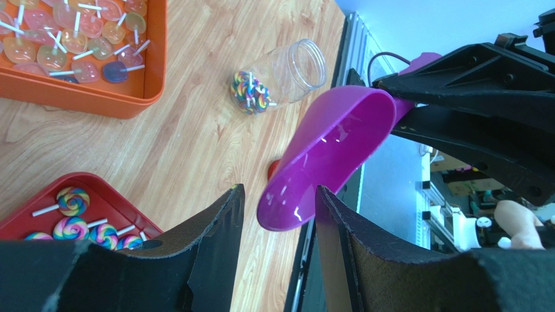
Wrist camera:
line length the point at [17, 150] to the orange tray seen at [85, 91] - 7.6cm.
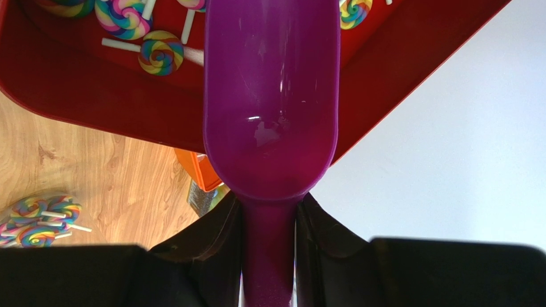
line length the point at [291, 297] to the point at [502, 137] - 49.8cm.
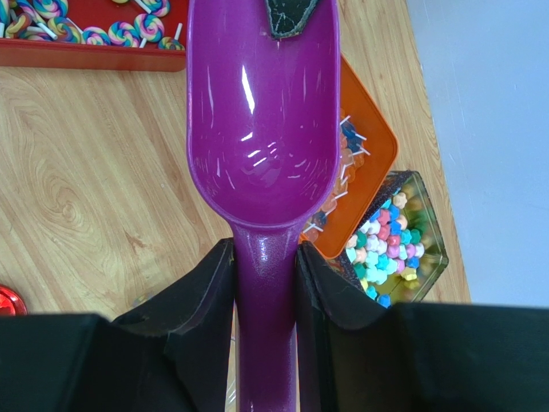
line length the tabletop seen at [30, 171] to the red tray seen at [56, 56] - 9.5cm.
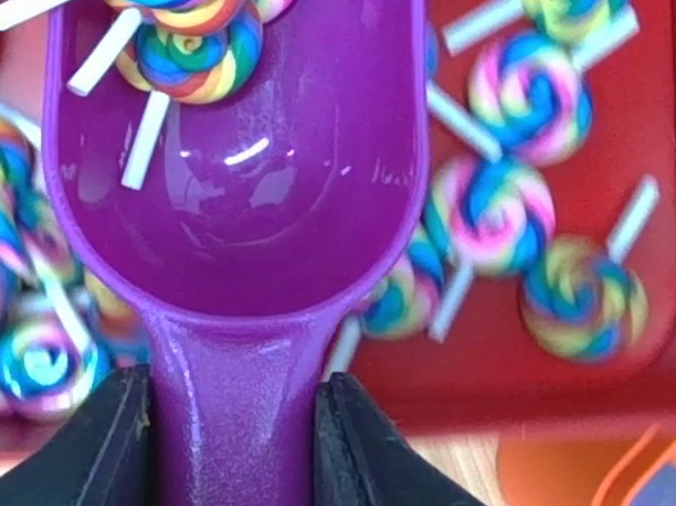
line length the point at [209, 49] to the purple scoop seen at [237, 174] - 1.8cm.
